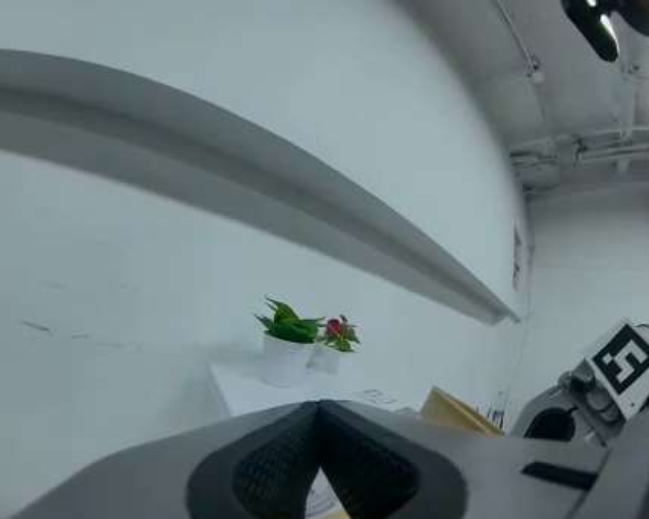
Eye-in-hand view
distance from camera to point 197,282 (cm)? Just the number.
=> 48
How much more depth does point 483,388 have than point 418,157 (cm)? Just the number.
=> 101
does point 156,372 sit closer to the lens than point 442,385 does
=> yes
Which is nearer to us in this shot, point 145,221 or point 367,282?
=> point 145,221
How far does point 442,385 sit from point 145,221 (cm)? Just the number.
=> 159
